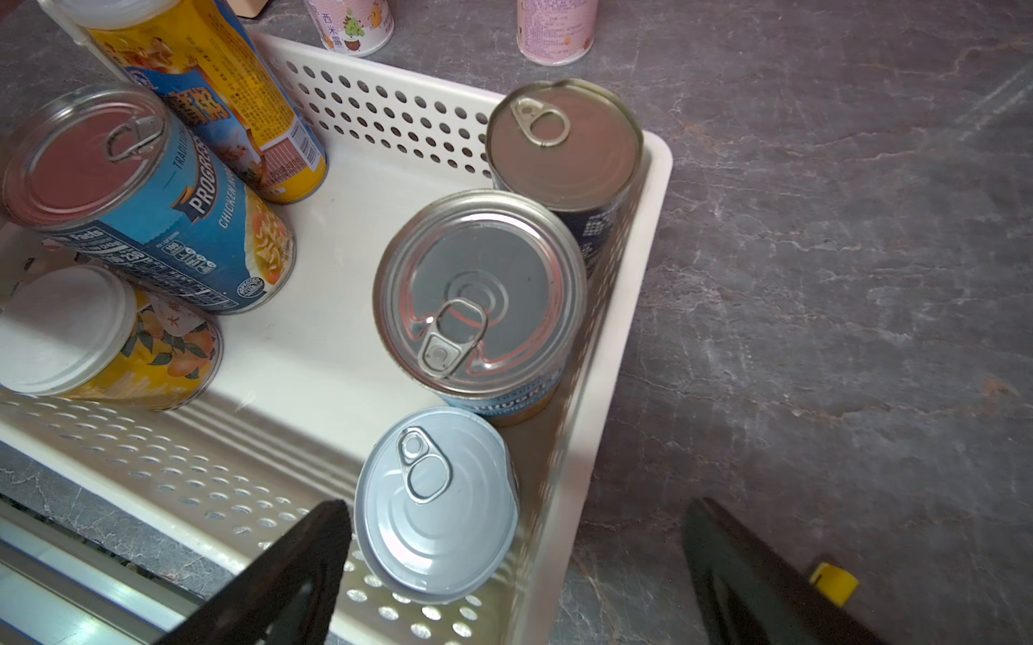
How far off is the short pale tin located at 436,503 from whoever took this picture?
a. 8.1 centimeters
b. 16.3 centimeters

b

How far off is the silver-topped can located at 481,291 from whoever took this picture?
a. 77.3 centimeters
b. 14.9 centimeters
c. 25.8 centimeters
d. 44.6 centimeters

b

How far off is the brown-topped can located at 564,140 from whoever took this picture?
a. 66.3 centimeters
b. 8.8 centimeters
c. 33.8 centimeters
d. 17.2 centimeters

d

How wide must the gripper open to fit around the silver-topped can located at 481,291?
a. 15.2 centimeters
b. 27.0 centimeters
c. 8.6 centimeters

c

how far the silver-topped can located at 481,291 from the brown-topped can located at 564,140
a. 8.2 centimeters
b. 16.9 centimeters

a

